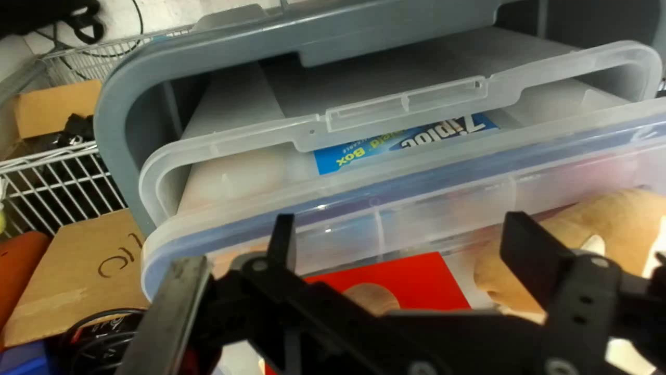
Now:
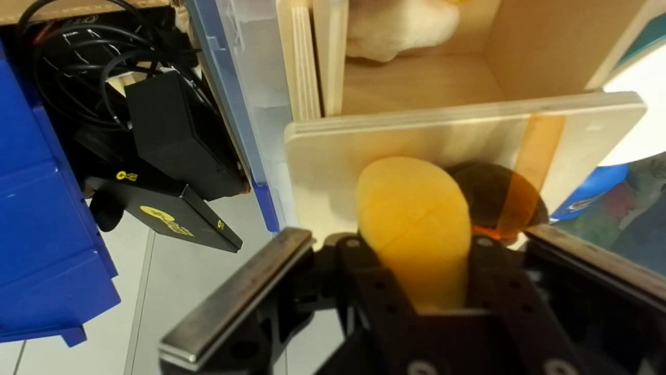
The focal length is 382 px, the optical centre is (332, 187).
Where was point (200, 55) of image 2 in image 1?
hidden
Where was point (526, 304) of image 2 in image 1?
on the gripper
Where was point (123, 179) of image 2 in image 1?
out of view
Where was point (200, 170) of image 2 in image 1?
out of view
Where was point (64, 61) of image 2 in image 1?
[94, 356]
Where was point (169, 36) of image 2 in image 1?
hidden
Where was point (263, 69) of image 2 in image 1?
out of view
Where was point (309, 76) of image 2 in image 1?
out of view
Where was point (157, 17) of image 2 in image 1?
hidden
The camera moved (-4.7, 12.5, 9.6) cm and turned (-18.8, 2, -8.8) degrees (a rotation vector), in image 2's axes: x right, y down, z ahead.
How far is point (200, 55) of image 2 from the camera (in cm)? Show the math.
Match in image 1: hidden, so can't triangulate
Estimated depth ~ 39.0 cm
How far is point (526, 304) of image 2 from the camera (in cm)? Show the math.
Match in image 1: it moves with the camera, so can't triangulate
Estimated depth ~ 8.9 cm
